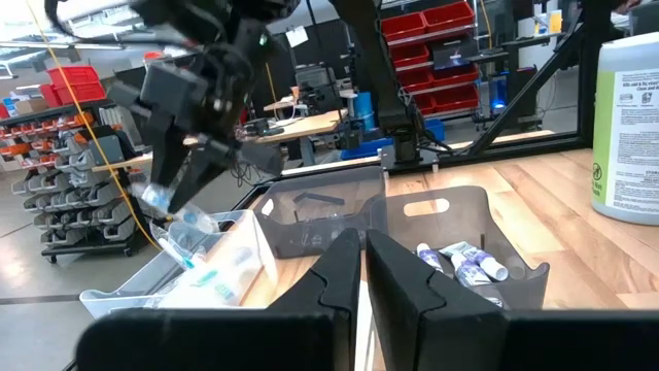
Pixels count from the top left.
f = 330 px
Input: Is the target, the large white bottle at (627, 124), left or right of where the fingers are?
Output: Confirmed: right.
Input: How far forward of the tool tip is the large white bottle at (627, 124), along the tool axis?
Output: Roughly 283 mm ahead of the tips.
